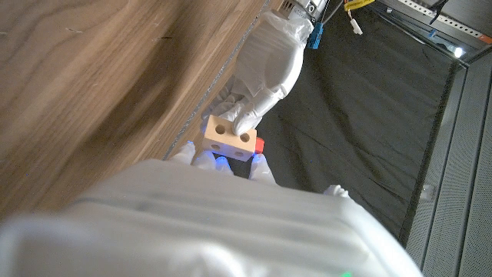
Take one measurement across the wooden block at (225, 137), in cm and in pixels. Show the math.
Real size ≈ 6.1 cm
Endpoints: (205, 131), (254, 147)
Size in pixels = sqrt((254 - 205)^2 + (147 - 131)^2) = 52 px
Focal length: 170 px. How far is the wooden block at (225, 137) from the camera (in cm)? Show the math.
Depth = focal length * real size / size in pixels = 170 * 6.1 / 52 = 19.9 cm
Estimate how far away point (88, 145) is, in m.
0.226
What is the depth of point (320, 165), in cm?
69.6
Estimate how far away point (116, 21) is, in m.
0.189
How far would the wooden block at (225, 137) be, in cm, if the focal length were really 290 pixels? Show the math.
Depth = focal length * real size / size in pixels = 290 * 6.1 / 52 = 34.0 cm
